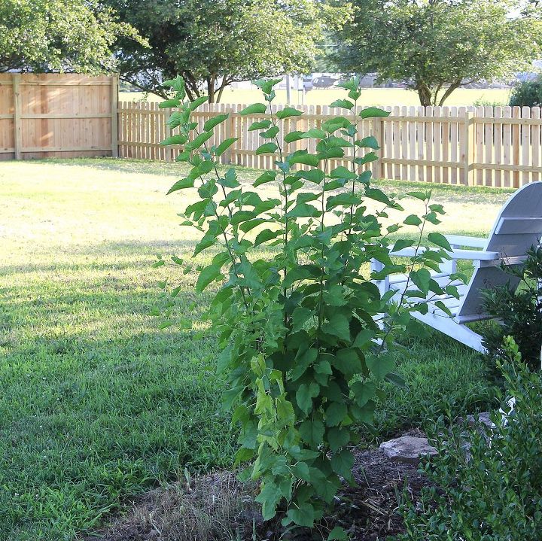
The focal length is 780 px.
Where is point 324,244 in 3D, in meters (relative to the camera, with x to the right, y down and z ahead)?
(0.17, -0.08, 2.47)

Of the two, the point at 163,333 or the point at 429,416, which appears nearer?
the point at 429,416

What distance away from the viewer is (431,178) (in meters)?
14.9

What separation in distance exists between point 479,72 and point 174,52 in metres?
9.15

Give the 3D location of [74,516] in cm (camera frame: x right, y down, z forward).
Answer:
(-75, 94, 299)

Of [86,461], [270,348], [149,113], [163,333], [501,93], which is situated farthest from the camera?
[501,93]

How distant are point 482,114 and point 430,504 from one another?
12.1m

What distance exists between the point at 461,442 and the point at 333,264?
0.72 meters

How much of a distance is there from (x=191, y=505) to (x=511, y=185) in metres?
12.0

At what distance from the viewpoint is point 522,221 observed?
14.7 ft

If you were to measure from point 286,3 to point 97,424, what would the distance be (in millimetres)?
20973

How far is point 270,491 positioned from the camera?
2.33 meters

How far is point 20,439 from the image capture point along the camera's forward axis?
145 inches

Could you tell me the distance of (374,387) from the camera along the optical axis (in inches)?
99.2

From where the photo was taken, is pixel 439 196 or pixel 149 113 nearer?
pixel 439 196

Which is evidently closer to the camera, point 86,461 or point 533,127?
point 86,461

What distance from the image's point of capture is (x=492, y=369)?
3.96 metres

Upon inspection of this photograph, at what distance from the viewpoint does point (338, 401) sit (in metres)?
2.54

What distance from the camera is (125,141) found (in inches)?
837

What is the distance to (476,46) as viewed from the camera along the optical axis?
22.8 metres

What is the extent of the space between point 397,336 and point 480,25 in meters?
19.9

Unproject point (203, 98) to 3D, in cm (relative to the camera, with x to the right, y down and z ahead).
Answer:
(-23, -59, 265)

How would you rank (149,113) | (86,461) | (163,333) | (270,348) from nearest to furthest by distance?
(270,348) → (86,461) → (163,333) → (149,113)
